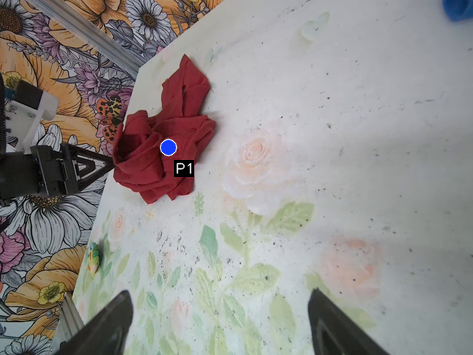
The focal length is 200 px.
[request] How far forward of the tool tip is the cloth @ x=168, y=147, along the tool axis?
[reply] 0.254 metres
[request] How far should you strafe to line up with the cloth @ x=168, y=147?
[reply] 0.081 metres left
